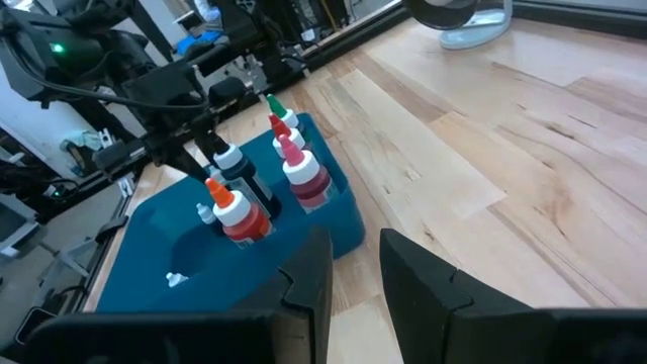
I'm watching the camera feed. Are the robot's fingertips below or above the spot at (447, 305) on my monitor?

above

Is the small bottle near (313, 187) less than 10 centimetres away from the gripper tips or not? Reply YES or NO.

NO

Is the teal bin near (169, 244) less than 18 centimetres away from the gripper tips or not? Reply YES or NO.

NO

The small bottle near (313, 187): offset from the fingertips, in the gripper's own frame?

1.9 centimetres left, 3.6 centimetres down and 14.4 centimetres forward

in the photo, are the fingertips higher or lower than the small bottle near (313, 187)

lower

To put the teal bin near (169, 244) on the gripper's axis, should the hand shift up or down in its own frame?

down

